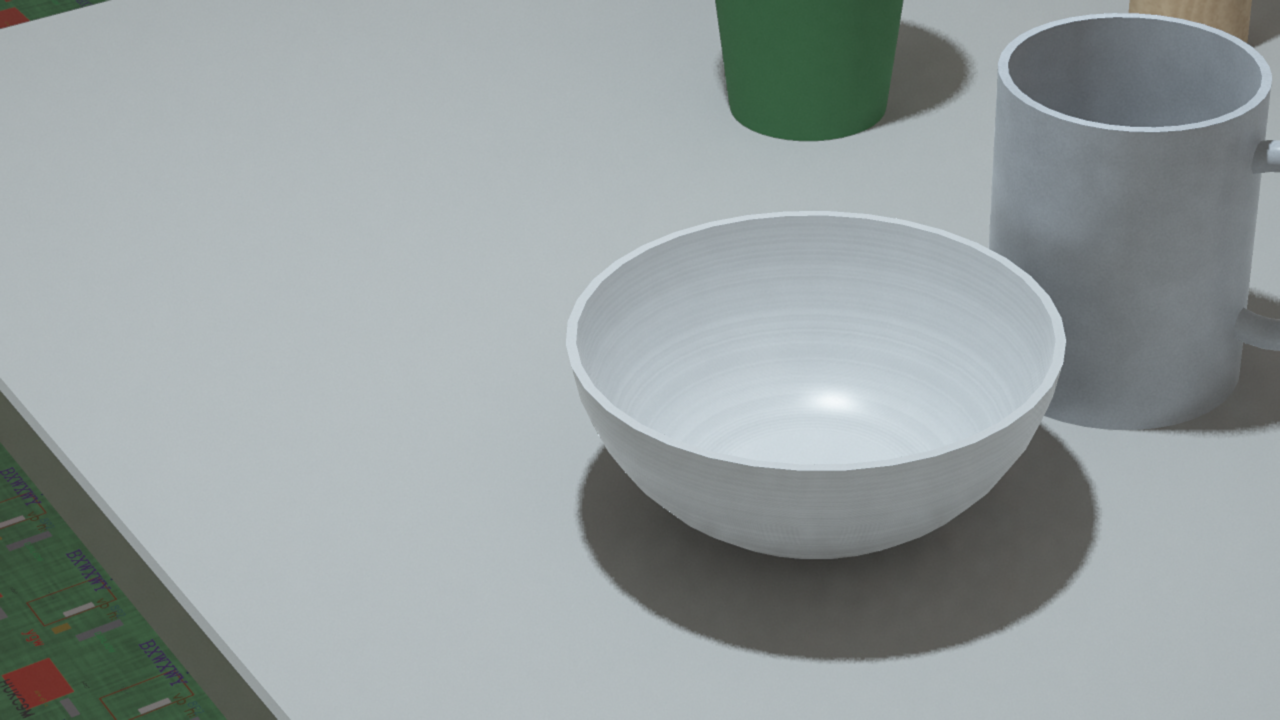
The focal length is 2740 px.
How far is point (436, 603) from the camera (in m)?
0.793
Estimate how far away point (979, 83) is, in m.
1.071
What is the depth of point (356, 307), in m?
0.936
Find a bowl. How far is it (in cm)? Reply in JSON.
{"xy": [815, 376], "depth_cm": 86.9}
